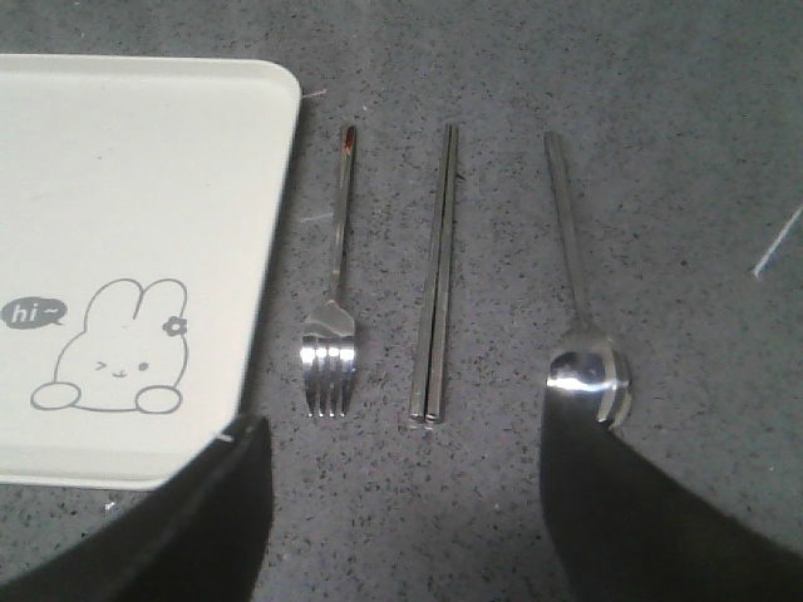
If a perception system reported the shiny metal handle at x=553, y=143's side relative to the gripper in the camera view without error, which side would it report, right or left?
right
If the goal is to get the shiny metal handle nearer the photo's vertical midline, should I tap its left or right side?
right
